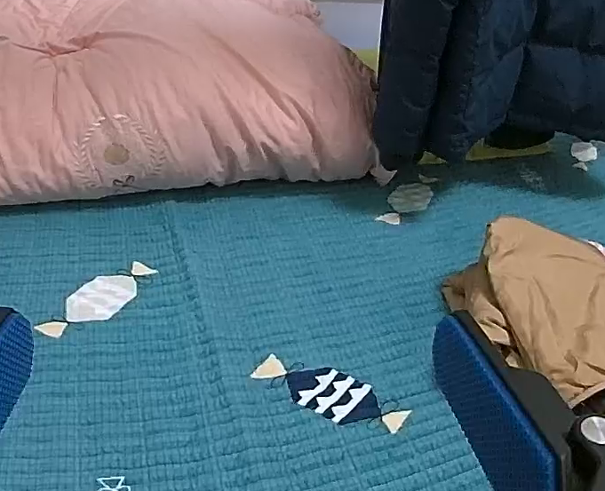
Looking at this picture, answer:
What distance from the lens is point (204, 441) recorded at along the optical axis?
489mm

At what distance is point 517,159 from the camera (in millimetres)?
1021

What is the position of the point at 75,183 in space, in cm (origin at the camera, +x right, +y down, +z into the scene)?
(-30.6, -8.0, 69.3)

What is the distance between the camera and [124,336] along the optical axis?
57.5cm

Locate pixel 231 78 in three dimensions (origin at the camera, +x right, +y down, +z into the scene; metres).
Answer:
(-0.095, -0.228, 0.720)

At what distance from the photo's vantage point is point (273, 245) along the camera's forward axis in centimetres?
74.0

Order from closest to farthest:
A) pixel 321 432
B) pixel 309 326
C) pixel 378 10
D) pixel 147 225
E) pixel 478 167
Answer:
pixel 321 432, pixel 309 326, pixel 147 225, pixel 478 167, pixel 378 10

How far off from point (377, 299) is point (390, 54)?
0.313 metres

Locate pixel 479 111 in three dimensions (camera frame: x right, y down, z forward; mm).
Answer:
(241, -173, 696)

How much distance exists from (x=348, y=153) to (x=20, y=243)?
47.9 centimetres

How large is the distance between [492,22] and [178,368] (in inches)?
21.42

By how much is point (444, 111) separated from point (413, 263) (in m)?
0.207

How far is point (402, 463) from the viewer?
495mm

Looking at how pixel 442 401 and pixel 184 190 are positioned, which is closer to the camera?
pixel 442 401

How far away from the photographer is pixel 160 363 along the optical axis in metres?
0.555

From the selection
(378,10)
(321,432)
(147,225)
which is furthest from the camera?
(378,10)

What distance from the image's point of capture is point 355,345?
0.613 m

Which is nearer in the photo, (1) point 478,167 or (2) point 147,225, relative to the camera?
(2) point 147,225

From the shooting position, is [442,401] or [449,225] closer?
[442,401]

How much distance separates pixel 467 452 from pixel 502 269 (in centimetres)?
20.2

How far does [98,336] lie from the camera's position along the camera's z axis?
1.868ft

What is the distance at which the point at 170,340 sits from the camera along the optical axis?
585 millimetres

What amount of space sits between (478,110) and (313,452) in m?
0.473
